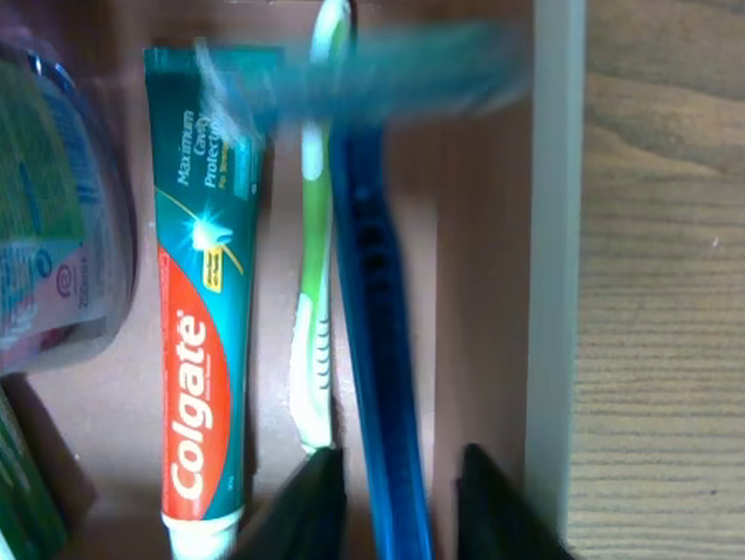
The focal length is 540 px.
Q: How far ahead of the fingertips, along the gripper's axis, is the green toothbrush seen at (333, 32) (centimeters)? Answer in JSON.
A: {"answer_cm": 8.7}
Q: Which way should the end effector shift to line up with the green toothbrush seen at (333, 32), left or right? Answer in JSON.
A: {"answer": "left"}
